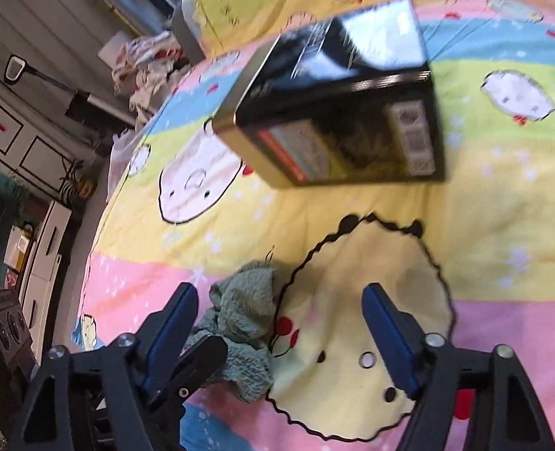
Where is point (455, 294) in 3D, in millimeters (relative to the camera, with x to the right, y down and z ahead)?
(103, 41, 125)

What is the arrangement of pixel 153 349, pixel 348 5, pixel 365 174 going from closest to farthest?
pixel 153 349
pixel 365 174
pixel 348 5

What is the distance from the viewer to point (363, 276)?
16.1 cm

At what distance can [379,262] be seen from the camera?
159 mm

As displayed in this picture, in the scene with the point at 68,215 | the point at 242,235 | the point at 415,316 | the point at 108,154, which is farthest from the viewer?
the point at 108,154

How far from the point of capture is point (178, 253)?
0.27 metres

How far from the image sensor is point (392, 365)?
0.08 meters

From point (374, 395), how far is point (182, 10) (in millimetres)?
747

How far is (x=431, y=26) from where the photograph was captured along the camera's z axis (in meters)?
0.22

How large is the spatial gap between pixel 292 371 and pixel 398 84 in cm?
16.9

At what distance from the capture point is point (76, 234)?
1.66 meters

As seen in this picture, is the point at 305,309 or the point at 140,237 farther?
the point at 140,237

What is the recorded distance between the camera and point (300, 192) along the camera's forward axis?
0.22 meters

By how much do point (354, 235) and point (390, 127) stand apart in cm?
8.0

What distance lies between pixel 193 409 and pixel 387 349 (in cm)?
17.0

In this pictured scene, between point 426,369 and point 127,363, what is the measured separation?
0.297 feet

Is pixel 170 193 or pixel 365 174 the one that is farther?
pixel 170 193

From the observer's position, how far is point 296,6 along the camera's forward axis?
39.2 cm

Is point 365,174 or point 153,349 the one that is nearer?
point 153,349

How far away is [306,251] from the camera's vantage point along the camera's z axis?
0.629 ft

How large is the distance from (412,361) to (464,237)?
0.11 m

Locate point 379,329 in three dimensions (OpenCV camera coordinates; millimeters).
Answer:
(39, 40, 92)

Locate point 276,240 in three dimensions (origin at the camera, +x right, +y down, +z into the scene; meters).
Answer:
(-0.001, 0.012, 0.210)
